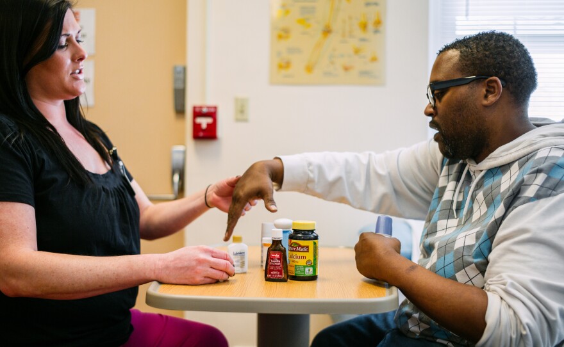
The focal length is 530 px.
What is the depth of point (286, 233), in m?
1.592
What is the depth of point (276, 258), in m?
1.453
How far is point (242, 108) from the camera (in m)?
2.877
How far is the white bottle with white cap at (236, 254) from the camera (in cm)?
156.3
